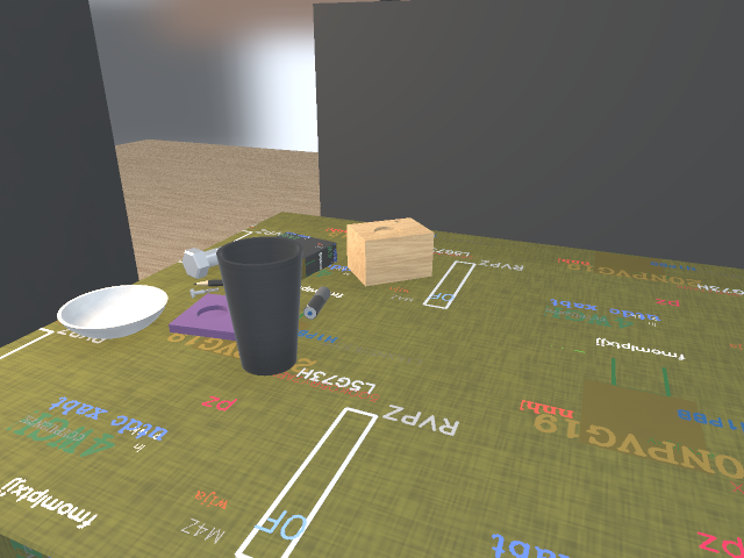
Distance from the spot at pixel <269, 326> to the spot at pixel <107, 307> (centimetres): 21.8
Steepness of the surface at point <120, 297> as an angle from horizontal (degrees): 52
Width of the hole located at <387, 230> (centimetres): 3.1
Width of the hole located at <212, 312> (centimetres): 3.0
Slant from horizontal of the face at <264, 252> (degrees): 84
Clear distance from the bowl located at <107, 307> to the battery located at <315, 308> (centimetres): 12.9
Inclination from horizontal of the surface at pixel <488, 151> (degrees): 90
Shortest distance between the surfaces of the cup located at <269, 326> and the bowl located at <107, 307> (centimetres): 9.2
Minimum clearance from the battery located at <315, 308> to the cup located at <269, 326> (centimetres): 5.5
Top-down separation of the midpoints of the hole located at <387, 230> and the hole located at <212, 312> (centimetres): 21.0
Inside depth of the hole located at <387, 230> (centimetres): 0.3
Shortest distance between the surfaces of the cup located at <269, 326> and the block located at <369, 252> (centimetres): 14.8
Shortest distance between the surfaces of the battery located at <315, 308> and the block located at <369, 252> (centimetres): 5.0
